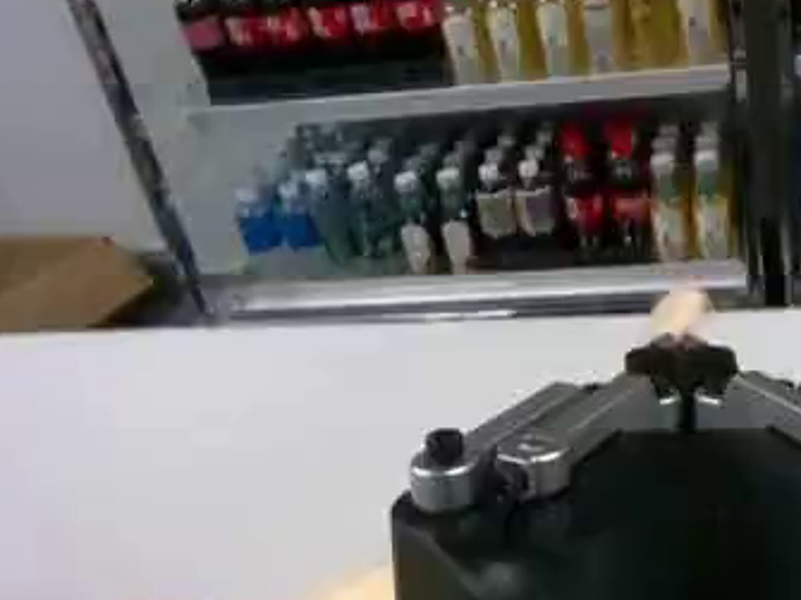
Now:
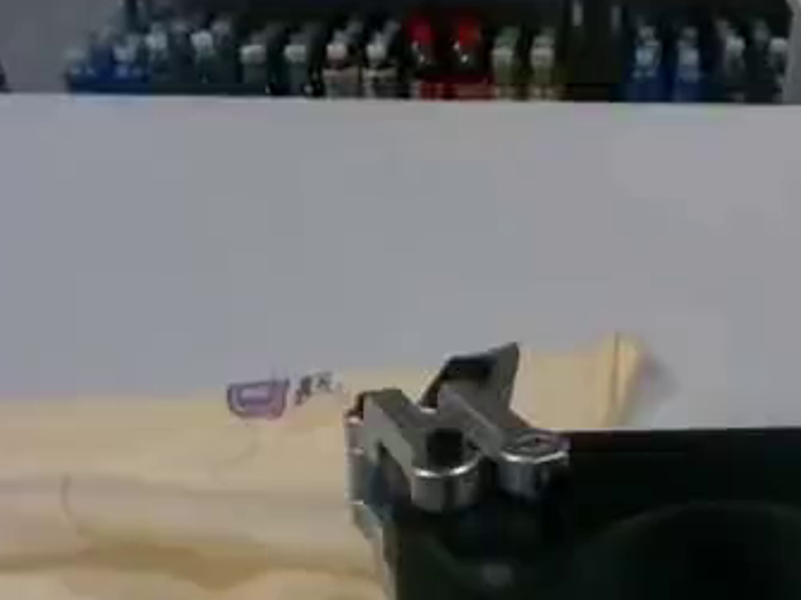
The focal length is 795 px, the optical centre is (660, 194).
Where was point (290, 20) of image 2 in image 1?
[443, 140]
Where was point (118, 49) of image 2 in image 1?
[282, 188]
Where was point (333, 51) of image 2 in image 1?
[485, 172]
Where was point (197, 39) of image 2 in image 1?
[353, 172]
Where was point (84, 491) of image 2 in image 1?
out of view
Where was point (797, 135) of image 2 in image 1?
out of view
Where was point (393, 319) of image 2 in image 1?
out of view
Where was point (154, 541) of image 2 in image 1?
out of view
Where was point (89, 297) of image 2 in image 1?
out of view
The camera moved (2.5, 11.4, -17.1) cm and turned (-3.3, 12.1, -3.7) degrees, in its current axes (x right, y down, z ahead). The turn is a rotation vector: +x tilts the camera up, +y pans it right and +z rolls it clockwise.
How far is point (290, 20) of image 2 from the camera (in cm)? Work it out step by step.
Match in image 1: (443, 140)
Lens distortion: small
Corrected for the turn = (443, 140) rotated by (3.3, -12.1, 3.7) degrees = (252, 66)
Shift in y = 66 - 20 = 46 px
Pixels from centre = 66 - 194 = -128 px
Depth = (focal length * move down - pixels from centre * move ahead) / shift = (795 * 11.4 - (-128) * (-17.1)) / 46 = (9063 - 2188.8) / 46 = 6874.2 / 46 = 149.4 cm
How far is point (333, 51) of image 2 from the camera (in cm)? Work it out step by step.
Match in image 1: (485, 172)
Lens distortion: small
Corrected for the turn = (485, 172) rotated by (3.3, -12.1, 3.7) degrees = (300, 105)
Shift in y = 105 - 51 = 54 px
Pixels from centre = 105 - 194 = -89 px
Depth = (focal length * move down - pixels from centre * move ahead) / shift = (795 * 11.4 - (-89) * (-17.1)) / 54 = (9063 - 1521.9) / 54 = 7541.1 / 54 = 139.7 cm
